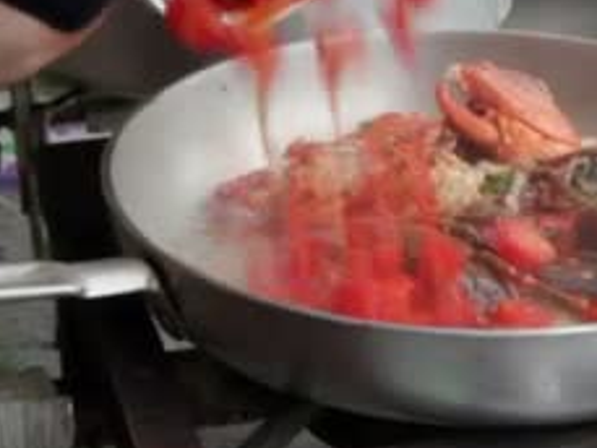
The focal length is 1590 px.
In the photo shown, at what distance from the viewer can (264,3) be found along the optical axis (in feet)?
2.89

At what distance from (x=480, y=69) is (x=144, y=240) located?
0.30 meters

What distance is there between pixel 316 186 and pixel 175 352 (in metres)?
0.14

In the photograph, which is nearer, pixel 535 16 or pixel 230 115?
pixel 230 115

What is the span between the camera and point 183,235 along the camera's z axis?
2.90ft

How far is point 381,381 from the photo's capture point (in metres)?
0.66

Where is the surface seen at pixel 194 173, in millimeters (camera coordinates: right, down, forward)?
(-61, -30, 935)

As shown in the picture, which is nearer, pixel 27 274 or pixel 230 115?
pixel 27 274

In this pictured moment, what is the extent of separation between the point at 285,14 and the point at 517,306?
26 centimetres

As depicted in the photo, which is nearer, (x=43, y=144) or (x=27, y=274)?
(x=27, y=274)

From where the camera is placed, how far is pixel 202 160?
0.94 m

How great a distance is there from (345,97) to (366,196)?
0.16m

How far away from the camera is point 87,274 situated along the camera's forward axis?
722 mm

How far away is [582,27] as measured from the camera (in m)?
1.23

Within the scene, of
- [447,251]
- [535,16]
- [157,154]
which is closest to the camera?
[447,251]

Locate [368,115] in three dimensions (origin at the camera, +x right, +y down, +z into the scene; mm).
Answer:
(45, -68, 1003)

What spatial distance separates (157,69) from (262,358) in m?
0.34

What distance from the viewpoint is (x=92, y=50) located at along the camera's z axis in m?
0.98

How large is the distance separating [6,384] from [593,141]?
371 millimetres

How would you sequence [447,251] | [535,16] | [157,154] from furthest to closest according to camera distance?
[535,16] > [157,154] > [447,251]

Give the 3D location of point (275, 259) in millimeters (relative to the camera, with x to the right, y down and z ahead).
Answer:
(-12, 18, 828)

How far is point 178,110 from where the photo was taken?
926mm

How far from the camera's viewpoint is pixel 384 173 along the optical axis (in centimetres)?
88
